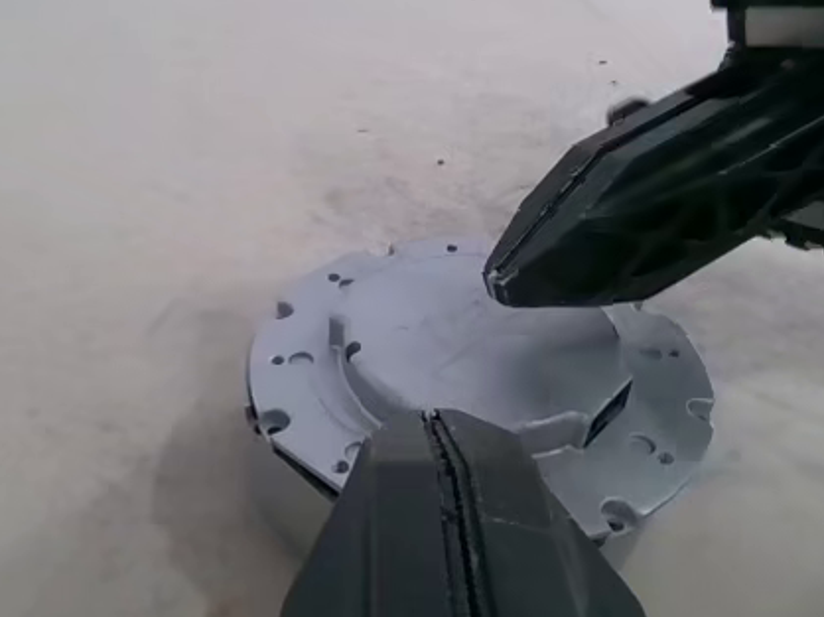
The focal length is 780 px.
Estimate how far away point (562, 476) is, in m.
0.132
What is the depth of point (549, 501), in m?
0.074
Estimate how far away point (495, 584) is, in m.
0.063
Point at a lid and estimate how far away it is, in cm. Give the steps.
Pixel: (420, 334)
Edges: (255, 336), (712, 424)
Span in the image = √((712 − 255)² + (424 − 336)²) = 465 px
Actual span ≈ 9.0 cm
Depth = focal length × actual span / span in the image = 780 × 9.0 / 465 = 15.1 cm
